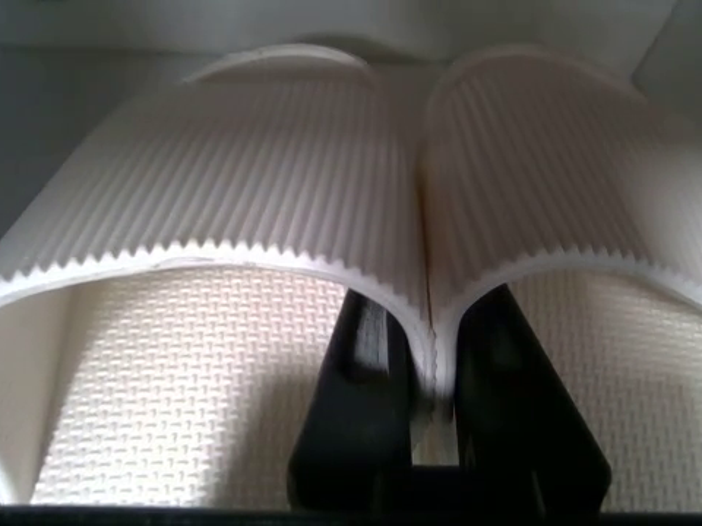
### Taking depth into account, what's the distance between the point at (452, 25) and the point at (626, 31) in millimetres?
64 millimetres

### Estimate depth: the point at (626, 31). Measure in millimetres.
166 millimetres

### Along the viewing direction, how far away is the point at (452, 25) in millimetres?
172 millimetres

### How much further from the lens than the point at (321, 98) is the point at (41, 158) in millimetres?
51 millimetres

### Checking: how far is the point at (399, 43) from my camera right now in millimetres?
181 millimetres

### What's the depth of the point at (591, 29) in this frame in millimetres?
168 millimetres

### What's the z-distance of the point at (361, 31) from the camera in millimetres?
178 millimetres

### Roughly how far is the point at (399, 43) from the point at (41, 158) in the actual scene in millimetres?
136 millimetres

